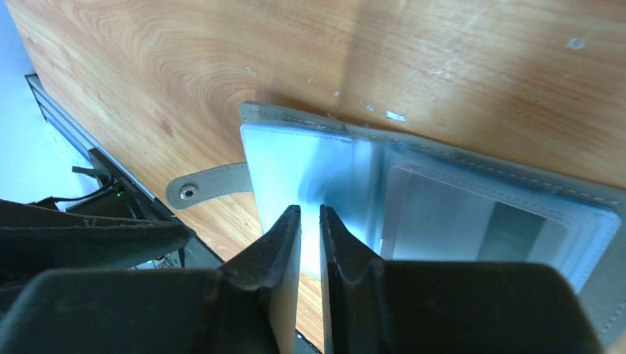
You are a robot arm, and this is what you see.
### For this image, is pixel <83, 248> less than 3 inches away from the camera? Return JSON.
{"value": false}

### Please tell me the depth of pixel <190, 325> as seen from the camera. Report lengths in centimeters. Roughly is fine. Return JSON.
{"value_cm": 3}

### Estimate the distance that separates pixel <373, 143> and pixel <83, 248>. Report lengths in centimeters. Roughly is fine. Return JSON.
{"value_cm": 12}

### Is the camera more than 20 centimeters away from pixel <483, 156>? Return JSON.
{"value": false}

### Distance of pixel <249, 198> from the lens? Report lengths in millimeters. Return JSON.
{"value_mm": 215}

